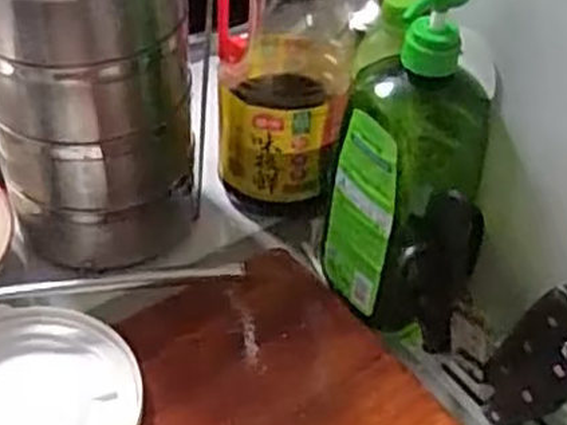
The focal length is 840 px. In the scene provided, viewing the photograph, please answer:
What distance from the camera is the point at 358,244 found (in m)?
0.609

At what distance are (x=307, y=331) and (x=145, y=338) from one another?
0.123m

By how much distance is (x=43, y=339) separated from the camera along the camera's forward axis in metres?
0.619

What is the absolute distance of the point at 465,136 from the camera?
1.736ft

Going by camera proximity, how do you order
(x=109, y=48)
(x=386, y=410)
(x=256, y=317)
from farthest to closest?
(x=256, y=317) > (x=386, y=410) > (x=109, y=48)

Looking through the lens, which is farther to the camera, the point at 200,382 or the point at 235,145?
the point at 235,145

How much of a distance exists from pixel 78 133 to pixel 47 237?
122 millimetres

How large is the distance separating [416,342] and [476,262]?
78mm

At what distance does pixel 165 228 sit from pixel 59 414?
0.157 m

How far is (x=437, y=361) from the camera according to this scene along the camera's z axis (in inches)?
24.97

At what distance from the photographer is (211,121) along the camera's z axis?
755 mm

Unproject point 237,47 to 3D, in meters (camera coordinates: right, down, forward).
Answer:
(-0.038, -0.136, 0.684)

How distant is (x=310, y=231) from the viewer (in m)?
0.728

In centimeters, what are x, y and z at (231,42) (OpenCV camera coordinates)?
(-4.3, -14.1, 68.3)

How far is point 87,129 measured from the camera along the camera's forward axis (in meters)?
0.570

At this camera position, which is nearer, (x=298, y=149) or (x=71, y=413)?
(x=71, y=413)

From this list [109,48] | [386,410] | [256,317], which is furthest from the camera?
[256,317]

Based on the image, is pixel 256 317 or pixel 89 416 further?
pixel 256 317

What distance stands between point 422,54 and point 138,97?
19.4 cm

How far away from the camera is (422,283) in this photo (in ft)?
2.045

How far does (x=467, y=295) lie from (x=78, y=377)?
28.9 centimetres

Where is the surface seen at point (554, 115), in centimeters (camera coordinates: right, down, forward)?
(22.1, -7.9, 67.8)

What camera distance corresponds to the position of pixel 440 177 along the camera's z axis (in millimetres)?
555
